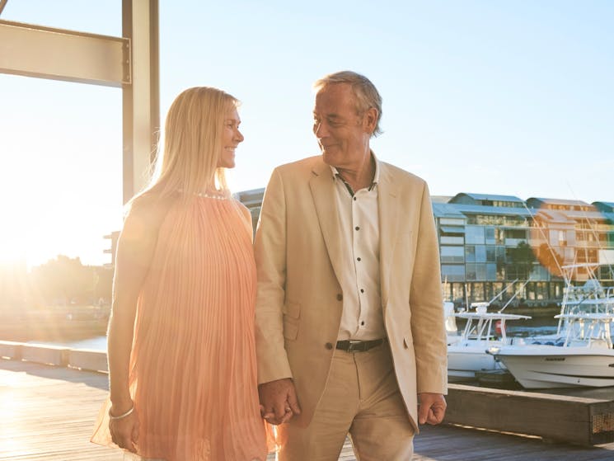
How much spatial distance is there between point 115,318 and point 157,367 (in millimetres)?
175

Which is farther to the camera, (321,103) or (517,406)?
(517,406)

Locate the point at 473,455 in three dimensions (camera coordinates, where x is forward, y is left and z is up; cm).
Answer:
(505, -91, -124)

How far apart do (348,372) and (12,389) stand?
7162mm

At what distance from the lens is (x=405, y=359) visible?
98.4 inches

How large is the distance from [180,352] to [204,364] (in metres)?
0.07

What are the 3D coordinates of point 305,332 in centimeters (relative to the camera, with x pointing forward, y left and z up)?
(245, 0, -27)

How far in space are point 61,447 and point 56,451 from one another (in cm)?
15

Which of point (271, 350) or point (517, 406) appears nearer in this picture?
point (271, 350)

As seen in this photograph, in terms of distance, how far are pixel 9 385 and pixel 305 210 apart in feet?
24.9

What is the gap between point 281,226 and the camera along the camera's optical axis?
2.53 meters

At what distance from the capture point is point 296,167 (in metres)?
2.61

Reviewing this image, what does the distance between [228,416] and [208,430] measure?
7cm

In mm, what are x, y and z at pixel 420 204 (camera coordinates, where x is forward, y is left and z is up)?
(2666, -330, 74)

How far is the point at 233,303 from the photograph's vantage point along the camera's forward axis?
2.43 metres

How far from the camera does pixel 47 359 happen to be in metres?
12.1

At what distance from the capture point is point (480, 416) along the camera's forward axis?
573cm

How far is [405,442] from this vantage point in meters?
2.50

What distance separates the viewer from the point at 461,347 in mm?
33312

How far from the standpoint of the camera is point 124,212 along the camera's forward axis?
251cm
